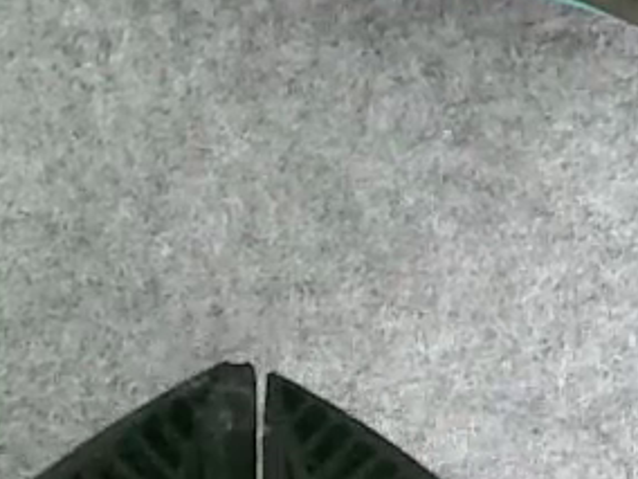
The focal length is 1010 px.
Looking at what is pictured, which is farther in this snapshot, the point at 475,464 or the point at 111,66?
the point at 475,464

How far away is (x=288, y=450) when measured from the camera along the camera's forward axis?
0.119 meters

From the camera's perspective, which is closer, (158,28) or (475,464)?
(158,28)

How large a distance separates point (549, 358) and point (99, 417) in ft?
0.347

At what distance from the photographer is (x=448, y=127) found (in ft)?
0.729

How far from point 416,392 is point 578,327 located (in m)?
0.041

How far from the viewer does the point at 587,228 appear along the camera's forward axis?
0.233 metres

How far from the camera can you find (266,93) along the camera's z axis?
0.708 ft

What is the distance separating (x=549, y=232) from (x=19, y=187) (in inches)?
4.64

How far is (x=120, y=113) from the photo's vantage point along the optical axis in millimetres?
213

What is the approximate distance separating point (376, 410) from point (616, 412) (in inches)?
2.34

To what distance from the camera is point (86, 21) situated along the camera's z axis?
20.8cm

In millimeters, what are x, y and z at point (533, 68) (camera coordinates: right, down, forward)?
(47, -37, 221)

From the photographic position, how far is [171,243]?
22.2cm

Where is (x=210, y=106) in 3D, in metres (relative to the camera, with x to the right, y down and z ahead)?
(-0.023, -0.028, 0.215)

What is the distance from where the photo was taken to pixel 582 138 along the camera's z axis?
0.743 feet

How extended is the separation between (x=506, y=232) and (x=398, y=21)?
54 millimetres

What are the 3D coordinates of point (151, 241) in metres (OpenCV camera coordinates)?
(-0.037, 0.000, 0.222)

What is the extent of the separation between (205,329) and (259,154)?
0.042 metres

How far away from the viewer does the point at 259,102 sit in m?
0.216
